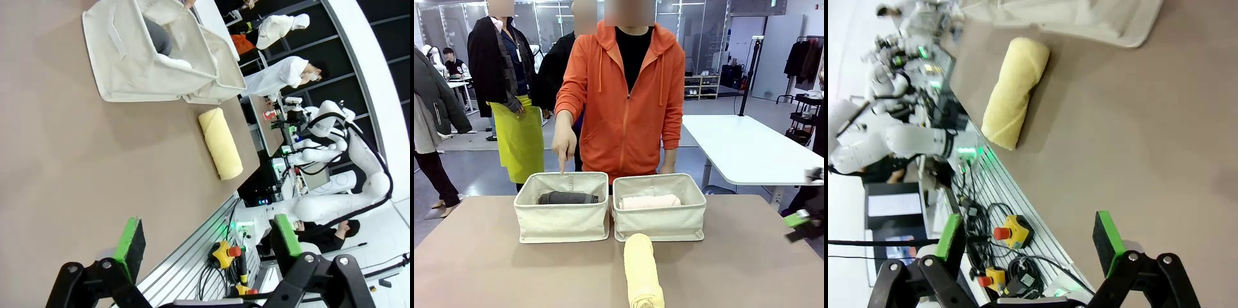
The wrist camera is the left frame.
The yellow towel at 220,143 is roughly 8 cm across.
The length of the yellow towel at 220,143 is about 21 cm.
The yellow towel at 220,143 has a depth from the camera of 67 cm.
